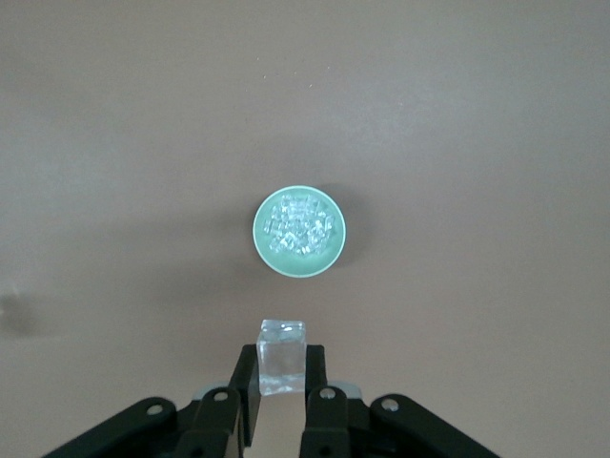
From the camera, how far is the bowl at (329, 259)?
a) 34.9 cm b) 56.8 cm
b) 56.8 cm
Say the depth of the spot at pixel (69, 72).
a) 31.9 cm b) 99.2 cm c) 56.2 cm d) 18.1 cm
c) 56.2 cm
Which one's further back, the spot at pixel (331, 229) or the spot at pixel (242, 369)?
a) the spot at pixel (331, 229) b) the spot at pixel (242, 369)
a) the spot at pixel (331, 229)
Is it more than 49 cm from the camera to the spot at pixel (56, 243)?
a) No b) Yes
b) Yes
Which is closest to the camera between the spot at pixel (257, 196) and the spot at pixel (311, 428)?
a) the spot at pixel (311, 428) b) the spot at pixel (257, 196)
a) the spot at pixel (311, 428)
How far away does the spot at pixel (529, 226) sit from the point where this was shot?
a) 56.4 cm b) 223.4 cm c) 112.3 cm
a) 56.4 cm
Any idea how far the bowl at (329, 259) is from the spot at pixel (69, 72)?
a) 49.3 cm b) 24.7 cm
a) 49.3 cm
